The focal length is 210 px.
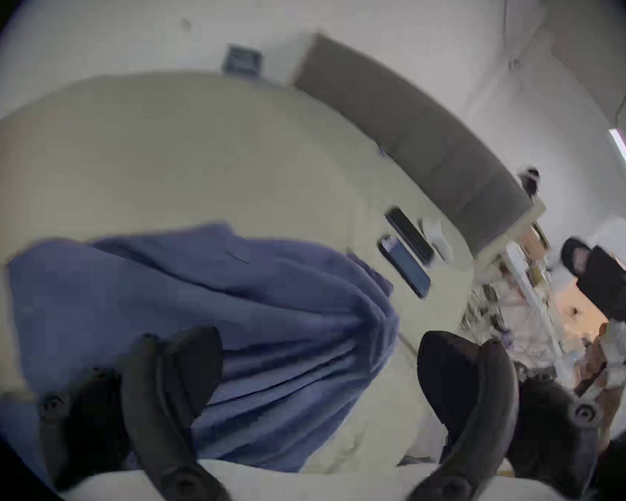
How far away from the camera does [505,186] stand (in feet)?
1.536

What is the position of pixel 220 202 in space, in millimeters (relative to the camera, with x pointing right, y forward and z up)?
(-131, 278, 65)

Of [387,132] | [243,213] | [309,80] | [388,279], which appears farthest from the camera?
[309,80]

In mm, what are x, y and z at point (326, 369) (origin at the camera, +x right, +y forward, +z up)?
(13, 201, -125)

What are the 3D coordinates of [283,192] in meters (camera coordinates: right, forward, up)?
(-0.051, 0.356, 0.100)

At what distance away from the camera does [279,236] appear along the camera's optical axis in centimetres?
30.1

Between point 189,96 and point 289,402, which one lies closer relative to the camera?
point 289,402

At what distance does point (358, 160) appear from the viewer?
1.889ft

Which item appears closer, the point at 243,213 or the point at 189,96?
the point at 243,213

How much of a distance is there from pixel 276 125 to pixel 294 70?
663 mm

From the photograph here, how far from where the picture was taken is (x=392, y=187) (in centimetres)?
58.9

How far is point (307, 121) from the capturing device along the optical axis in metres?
0.596

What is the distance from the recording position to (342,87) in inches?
27.57

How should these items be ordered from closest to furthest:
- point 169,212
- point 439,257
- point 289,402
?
point 289,402, point 169,212, point 439,257

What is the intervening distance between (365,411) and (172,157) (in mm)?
459

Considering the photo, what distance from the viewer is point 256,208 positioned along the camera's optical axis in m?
0.308

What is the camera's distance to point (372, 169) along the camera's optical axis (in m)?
0.587

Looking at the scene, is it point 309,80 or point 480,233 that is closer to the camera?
point 480,233

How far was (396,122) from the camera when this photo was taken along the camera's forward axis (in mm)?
623

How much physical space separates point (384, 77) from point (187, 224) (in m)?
0.815

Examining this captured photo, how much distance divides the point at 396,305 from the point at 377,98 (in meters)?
0.725

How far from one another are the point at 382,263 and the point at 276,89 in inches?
32.25

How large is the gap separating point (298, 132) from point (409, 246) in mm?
421
